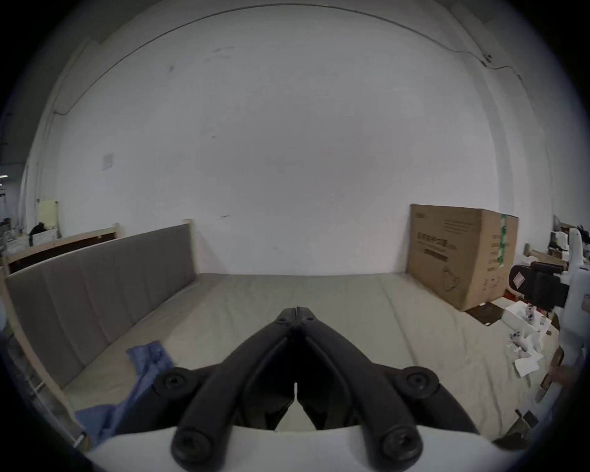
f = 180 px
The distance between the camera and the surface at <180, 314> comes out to 62.4 centimeters.
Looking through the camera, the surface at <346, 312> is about 70.0 centimeters away.
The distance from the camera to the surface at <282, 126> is 97.8 centimeters.
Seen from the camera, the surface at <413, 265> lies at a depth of 104.6 centimeters.
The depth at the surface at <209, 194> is 105.5 centimeters.
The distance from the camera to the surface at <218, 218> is 108.4 centimeters.
